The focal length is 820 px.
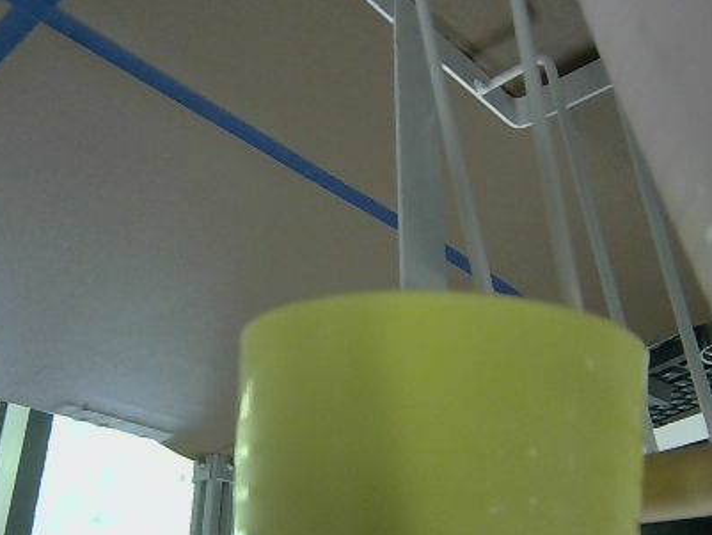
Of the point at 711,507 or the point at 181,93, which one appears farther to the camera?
the point at 181,93

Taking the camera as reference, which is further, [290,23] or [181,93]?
[181,93]

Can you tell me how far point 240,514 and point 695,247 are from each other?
0.078m

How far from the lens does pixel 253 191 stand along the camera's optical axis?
37.6 centimetres

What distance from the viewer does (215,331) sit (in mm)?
517

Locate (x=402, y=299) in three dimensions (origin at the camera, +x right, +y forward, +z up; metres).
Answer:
(0.005, 0.088, -0.003)

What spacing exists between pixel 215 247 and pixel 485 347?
0.348 meters

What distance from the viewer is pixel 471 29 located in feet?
0.936

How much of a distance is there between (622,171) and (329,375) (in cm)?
29.8

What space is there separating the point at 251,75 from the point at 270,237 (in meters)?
0.121

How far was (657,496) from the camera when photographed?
16.1 cm

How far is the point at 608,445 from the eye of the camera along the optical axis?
0.306 ft

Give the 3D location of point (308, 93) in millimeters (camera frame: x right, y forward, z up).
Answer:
(-18, 316, 67)

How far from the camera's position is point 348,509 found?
0.086 meters

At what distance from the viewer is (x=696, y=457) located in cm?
15.8

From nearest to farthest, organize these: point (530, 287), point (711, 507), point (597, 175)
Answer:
point (711, 507) → point (597, 175) → point (530, 287)

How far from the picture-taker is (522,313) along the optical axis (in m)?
0.089

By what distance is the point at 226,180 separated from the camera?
0.369 meters

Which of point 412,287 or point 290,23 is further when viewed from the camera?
point 290,23

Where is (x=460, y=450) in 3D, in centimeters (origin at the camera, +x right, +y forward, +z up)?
(1.1, 8.5, -1.9)

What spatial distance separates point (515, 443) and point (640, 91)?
0.231 feet

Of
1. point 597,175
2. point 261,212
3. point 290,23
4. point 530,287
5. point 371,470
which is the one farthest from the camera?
point 530,287

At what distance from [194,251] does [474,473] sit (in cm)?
35.8
